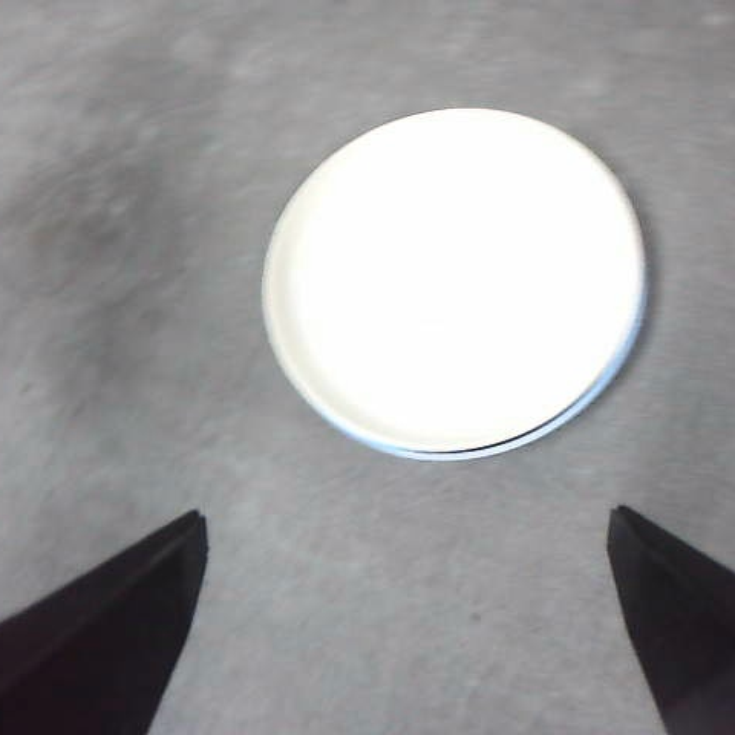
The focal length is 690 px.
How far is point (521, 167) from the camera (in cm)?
41.3
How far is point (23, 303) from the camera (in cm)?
46.4
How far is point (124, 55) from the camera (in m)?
0.54
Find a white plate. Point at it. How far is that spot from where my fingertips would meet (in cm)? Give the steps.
Where the fingertips would meet: pixel (412, 531), depth ≈ 12.3 cm
White plate: pixel (454, 276), depth ≈ 40.7 cm
Forward = object depth - fingertip depth = 40.7 - 12.3 = 28.4 cm
Right of the fingertips ≈ 2.7 cm
Down from the fingertips ≈ -8.2 cm
Total distance = √(forward² + right² + down²) = √(28.4² + 2.7² + (-8.2)²) = 29.7 cm
